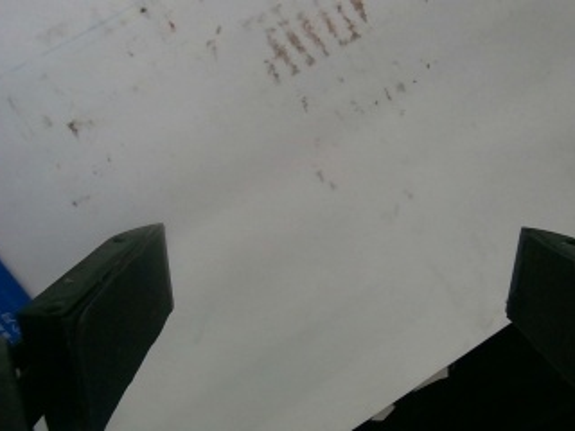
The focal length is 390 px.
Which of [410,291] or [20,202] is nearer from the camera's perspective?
[20,202]

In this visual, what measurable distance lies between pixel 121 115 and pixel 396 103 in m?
0.165

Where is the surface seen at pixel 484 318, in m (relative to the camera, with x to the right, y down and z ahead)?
(0.140, 0.073, 0.272)

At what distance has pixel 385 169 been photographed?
0.249m

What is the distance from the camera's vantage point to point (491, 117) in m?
0.255

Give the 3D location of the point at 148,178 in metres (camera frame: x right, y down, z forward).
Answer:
(-0.081, -0.021, 0.229)

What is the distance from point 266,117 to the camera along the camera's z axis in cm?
23.5

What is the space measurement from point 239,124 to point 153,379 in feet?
0.545

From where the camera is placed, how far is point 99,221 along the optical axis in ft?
0.750

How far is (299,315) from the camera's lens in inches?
9.94

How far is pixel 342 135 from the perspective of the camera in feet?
0.797

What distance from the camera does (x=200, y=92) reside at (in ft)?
0.748

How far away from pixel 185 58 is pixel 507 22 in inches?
8.15

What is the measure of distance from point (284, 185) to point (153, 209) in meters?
0.079

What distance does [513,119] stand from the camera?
25.7 centimetres

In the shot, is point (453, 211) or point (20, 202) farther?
point (453, 211)

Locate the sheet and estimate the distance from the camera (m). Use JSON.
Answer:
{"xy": [349, 225], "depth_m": 0.250}

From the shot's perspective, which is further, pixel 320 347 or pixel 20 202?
pixel 320 347
